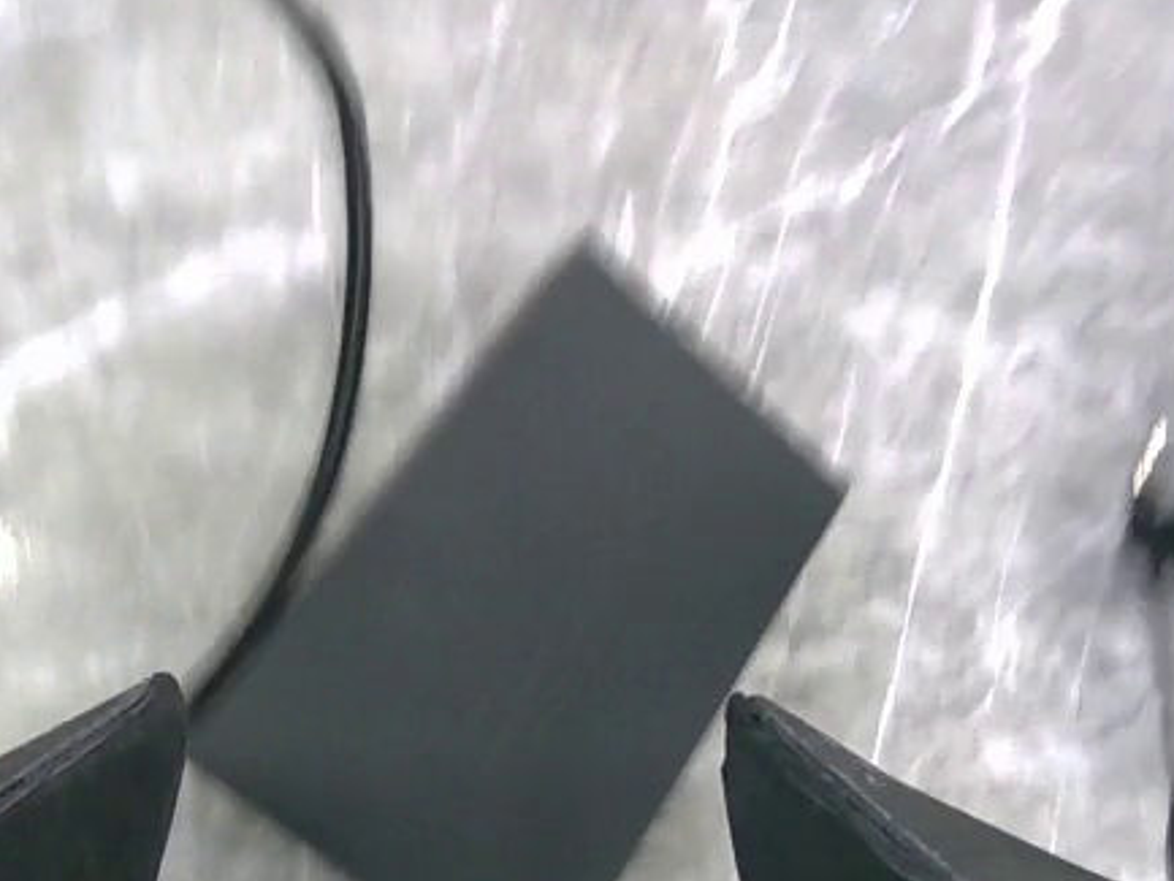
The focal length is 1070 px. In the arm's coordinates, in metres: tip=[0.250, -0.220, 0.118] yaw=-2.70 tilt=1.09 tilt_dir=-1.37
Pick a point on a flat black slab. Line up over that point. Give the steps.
Flat black slab: pixel (524, 622)
Going straight down, the gripper lands at: (305, 724)
Offset right in the picture ≈ 0.050 m
Offset up in the picture ≈ 0.025 m
Picture right, in the arm's axes = (cos(yaw), sin(yaw)) = (cos(-2.70), sin(-2.70)) = (-0.904, -0.427)
Picture up, in the arm's axes = (-sin(yaw), cos(yaw)) = (0.427, -0.904)
Move = offset right × picture right + offset up × picture up = 0.050 × (-0.904, -0.427) + 0.025 × (0.427, -0.904) = (-0.035, -0.044) m
New position = tip + move = (0.250, -0.220) + (-0.035, -0.044) = (0.215, -0.264) m
Length of the move = √((-0.035)² + (-0.044)²) = 0.056 m
Lined up already (within 0.02 m)? 0.056 ≥ 0.02, so no
